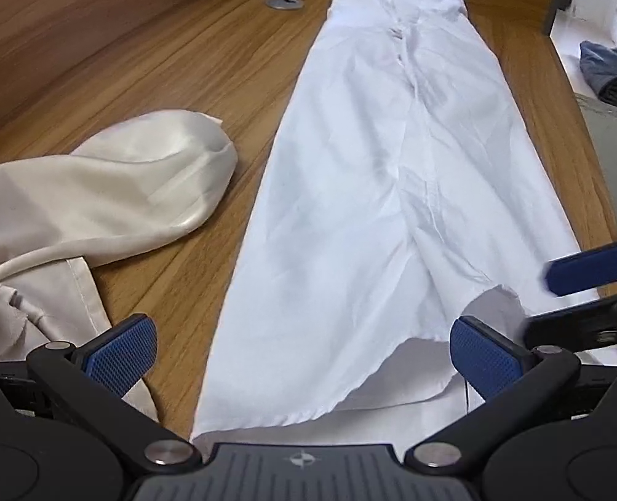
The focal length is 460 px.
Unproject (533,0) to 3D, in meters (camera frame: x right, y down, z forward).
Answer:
(0.406, -0.435, 0.660)

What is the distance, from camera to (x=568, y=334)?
159 mm

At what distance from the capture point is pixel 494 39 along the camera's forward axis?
620 millimetres

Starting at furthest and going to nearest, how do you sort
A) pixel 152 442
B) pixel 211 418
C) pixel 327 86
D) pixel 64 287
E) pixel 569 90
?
pixel 569 90 → pixel 327 86 → pixel 64 287 → pixel 211 418 → pixel 152 442

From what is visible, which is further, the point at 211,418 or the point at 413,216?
the point at 413,216

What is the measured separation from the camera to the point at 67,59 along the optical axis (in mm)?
450

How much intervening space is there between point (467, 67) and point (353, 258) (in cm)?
29.8

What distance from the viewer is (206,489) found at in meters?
0.054

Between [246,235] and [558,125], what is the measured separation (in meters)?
0.381

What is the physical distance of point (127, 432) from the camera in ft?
0.212

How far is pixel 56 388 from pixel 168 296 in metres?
0.194

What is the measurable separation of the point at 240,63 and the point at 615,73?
839 mm

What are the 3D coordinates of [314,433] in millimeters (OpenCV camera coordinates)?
(3, 88, 209)

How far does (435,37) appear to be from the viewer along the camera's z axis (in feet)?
1.583

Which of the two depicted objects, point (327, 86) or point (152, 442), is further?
point (327, 86)

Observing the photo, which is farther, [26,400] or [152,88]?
[152,88]

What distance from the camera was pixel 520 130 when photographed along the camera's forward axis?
1.310 feet

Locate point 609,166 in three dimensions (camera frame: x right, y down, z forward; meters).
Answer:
(0.693, -0.175, 0.879)

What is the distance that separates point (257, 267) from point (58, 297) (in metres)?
0.117

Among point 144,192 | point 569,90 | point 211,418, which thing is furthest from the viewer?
point 569,90

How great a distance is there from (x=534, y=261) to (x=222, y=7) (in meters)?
0.577

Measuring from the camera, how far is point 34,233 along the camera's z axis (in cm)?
26.6

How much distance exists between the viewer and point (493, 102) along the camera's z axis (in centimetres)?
41.5
